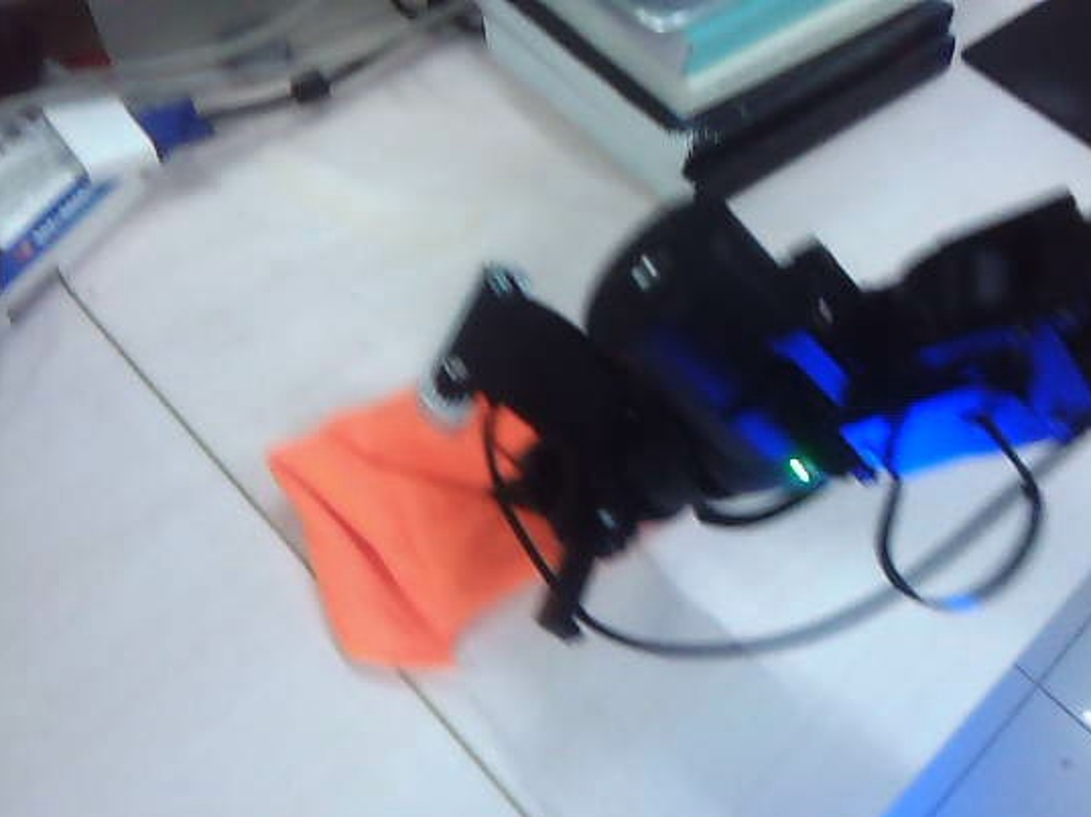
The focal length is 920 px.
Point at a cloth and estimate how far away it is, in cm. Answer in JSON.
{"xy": [415, 553], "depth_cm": 44.3}
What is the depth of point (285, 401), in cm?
49.4
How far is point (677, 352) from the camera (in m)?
0.277
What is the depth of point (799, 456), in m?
0.309
